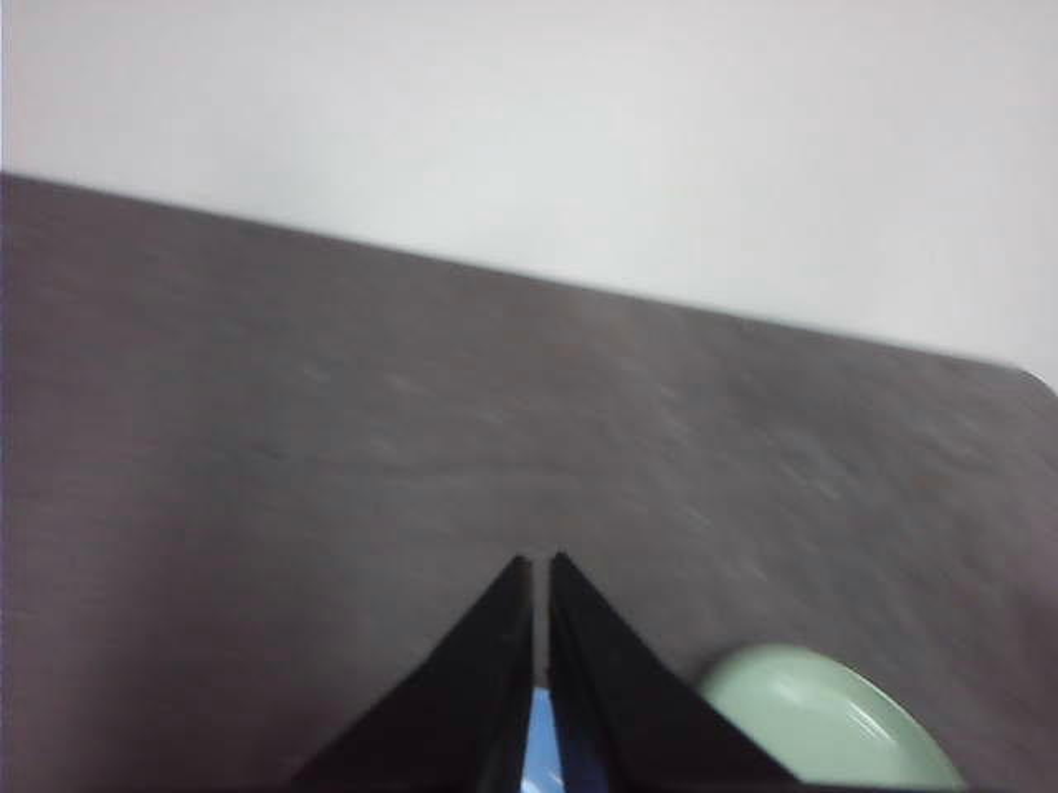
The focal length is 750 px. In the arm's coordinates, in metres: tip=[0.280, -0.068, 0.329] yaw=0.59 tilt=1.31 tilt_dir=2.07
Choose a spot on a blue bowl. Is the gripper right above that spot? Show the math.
Blue bowl: pixel (541, 745)
Going straight down, the gripper lands: below the picture
Gap right in the picture ≈ 0.095 m
Gap up in the picture ≈ 0.138 m
Picture right, in the arm's axes = (cos(yaw), sin(yaw)) = (cos(0.59), sin(0.59)) = (0.831, 0.556)
Picture up, in the arm's axes = (-sin(yaw), cos(yaw)) = (-0.556, 0.831)
Move = gap right * picture right + gap up * picture up = 0.095 * (0.831, 0.556) + 0.138 * (-0.556, 0.831) = (0.002, 0.167) m
Goal = tip + move = (0.280, -0.068) + (0.002, 0.167) = (0.282, 0.099) m
Distance to move = sqrt(0.002^2 + 0.167^2) = 0.167 m
Lined up (within 0.02 m)? 0.167 >= 0.02, so no
